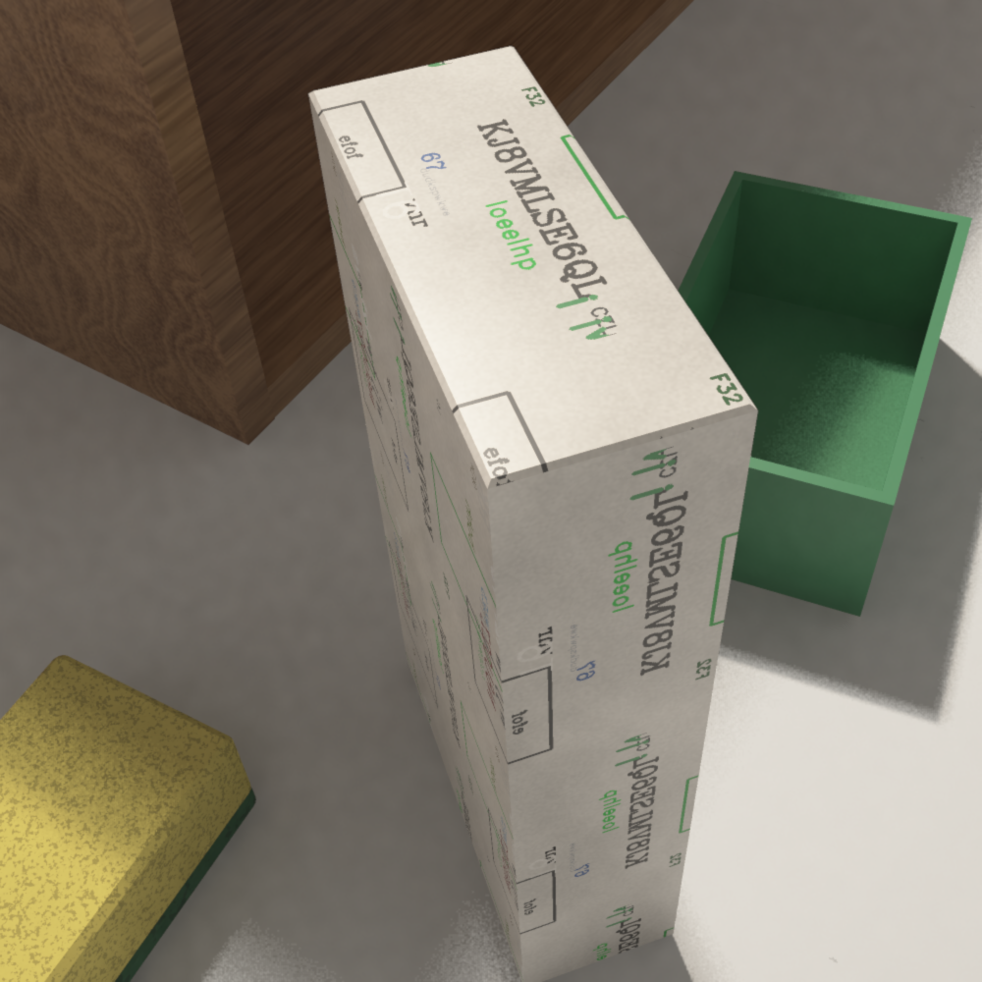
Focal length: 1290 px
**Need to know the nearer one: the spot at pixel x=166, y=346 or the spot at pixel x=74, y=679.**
spot at pixel x=74, y=679

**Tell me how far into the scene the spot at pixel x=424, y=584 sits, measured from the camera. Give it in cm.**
26.0

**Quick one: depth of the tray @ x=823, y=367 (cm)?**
41.8

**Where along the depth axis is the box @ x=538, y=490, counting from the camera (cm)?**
16.5

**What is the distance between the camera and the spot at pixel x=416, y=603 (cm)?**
28.6

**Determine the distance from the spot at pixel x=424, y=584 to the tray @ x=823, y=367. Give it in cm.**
20.8

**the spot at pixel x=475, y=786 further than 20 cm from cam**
yes

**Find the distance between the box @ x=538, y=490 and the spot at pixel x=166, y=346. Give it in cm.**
26.0

